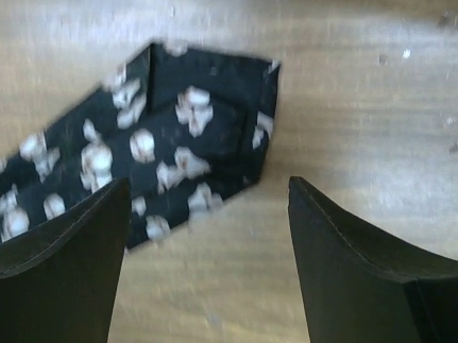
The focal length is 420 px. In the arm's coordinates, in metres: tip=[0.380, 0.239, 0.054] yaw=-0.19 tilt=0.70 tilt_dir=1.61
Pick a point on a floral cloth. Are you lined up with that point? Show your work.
Floral cloth: pixel (176, 123)
Where the gripper would land if lowered straight down: (226, 158)
Error right in the picture ≈ -0.022 m
Error up in the picture ≈ 0.015 m
Picture right, in the arm's axes = (cos(yaw), sin(yaw)) = (cos(-0.19), sin(-0.19)) = (0.982, -0.189)
Picture up, in the arm's axes = (-sin(yaw), cos(yaw)) = (0.189, 0.982)
Move = error right × picture right + error up × picture up = -0.022 × (0.982, -0.189) + 0.015 × (0.189, 0.982) = (-0.019, 0.019) m
New position = tip + move = (0.380, 0.239) + (-0.019, 0.019) = (0.361, 0.258) m
Distance to move = √((-0.019)² + 0.019²) = 0.027 m
Lined up (within 0.02 m)? 0.027 ≥ 0.02, so no
